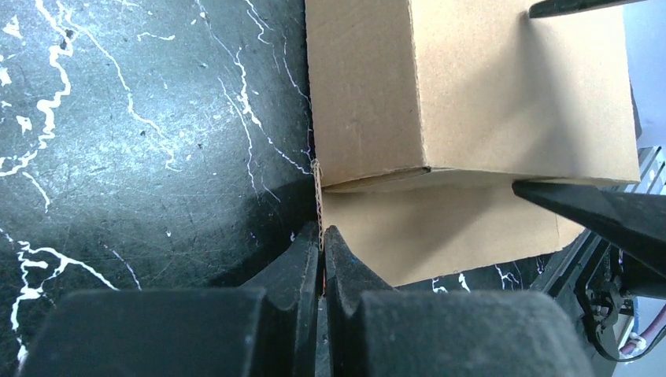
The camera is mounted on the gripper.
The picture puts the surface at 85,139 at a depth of 0.110 m.
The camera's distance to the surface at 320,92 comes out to 0.154 m.
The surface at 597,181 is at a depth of 0.203 m.
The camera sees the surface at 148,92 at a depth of 0.123 m.
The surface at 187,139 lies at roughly 0.130 m from the camera.
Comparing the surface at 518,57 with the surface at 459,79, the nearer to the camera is the surface at 459,79.
